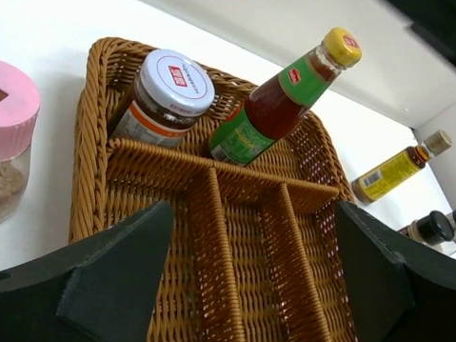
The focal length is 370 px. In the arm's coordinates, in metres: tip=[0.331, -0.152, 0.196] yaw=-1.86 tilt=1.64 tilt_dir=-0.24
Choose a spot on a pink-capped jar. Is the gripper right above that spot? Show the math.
Pink-capped jar: pixel (2, 96)
Spot straight below the gripper: (102, 336)
Error right in the picture ≈ -0.110 m
Error up in the picture ≈ 0.067 m
Picture right, in the arm's axes = (cos(yaw), sin(yaw)) = (cos(-1.86), sin(-1.86)) = (-0.285, -0.958)
Picture up, in the arm's axes = (-sin(yaw), cos(yaw)) = (0.958, -0.285)
Move = error right × picture right + error up × picture up = -0.110 × (-0.285, -0.958) + 0.067 × (0.958, -0.285) = (0.096, 0.086) m
Target = tip + move = (0.331, -0.152) + (0.096, 0.086) = (0.427, -0.066) m
Distance to move = √(0.096² + 0.086²) = 0.129 m
Lined up (within 0.02 m)? 0.129 ≥ 0.02, so no
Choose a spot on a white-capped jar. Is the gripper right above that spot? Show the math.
White-capped jar: pixel (171, 91)
Spot straight below the gripper: (102, 336)
Error right in the picture ≈ -0.027 m (measured parallel to the ground, though from here the point appears right of the landing spot)
Error up in the picture ≈ 0.143 m
Picture right, in the arm's axes = (cos(yaw), sin(yaw)) = (cos(-1.86), sin(-1.86)) = (-0.285, -0.958)
Picture up, in the arm's axes = (-sin(yaw), cos(yaw)) = (0.958, -0.285)
Move = error right × picture right + error up × picture up = -0.027 × (-0.285, -0.958) + 0.143 × (0.958, -0.285) = (0.145, -0.015) m
Target = tip + move = (0.331, -0.152) + (0.145, -0.015) = (0.476, -0.167) m
Distance to move = √(0.145² + (-0.015)²) = 0.146 m
Lined up (within 0.02 m)? 0.146 ≥ 0.02, so no
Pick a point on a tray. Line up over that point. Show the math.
Tray: pixel (252, 315)
Spot straight below the gripper: (102, 336)
Error right in the picture ≈ 0.122 m
Error up in the picture ≈ 0.043 m
Picture right, in the arm's axes = (cos(yaw), sin(yaw)) = (cos(-1.86), sin(-1.86)) = (-0.285, -0.958)
Picture up, in the arm's axes = (-sin(yaw), cos(yaw)) = (0.958, -0.285)
Move = error right × picture right + error up × picture up = 0.122 × (-0.285, -0.958) + 0.043 × (0.958, -0.285) = (0.006, -0.129) m
Target = tip + move = (0.331, -0.152) + (0.006, -0.129) = (0.337, -0.281) m
Distance to move = √(0.006² + (-0.129)²) = 0.129 m
Lined up to begin with (within 0.02 m)? 0.129 ≥ 0.02, so no
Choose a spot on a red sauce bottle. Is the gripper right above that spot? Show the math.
Red sauce bottle: pixel (275, 106)
Spot straight below the gripper: (102, 336)
Error right in the picture ≈ 0.059 m
Error up in the picture ≈ 0.176 m
Picture right, in the arm's axes = (cos(yaw), sin(yaw)) = (cos(-1.86), sin(-1.86)) = (-0.285, -0.958)
Picture up, in the arm's axes = (-sin(yaw), cos(yaw)) = (0.958, -0.285)
Move = error right × picture right + error up × picture up = 0.059 × (-0.285, -0.958) + 0.176 × (0.958, -0.285) = (0.152, -0.107) m
Target = tip + move = (0.331, -0.152) + (0.152, -0.107) = (0.483, -0.259) m
Distance to move = √(0.152² + (-0.107)²) = 0.186 m
Lined up (within 0.02 m)? 0.186 ≥ 0.02, so no
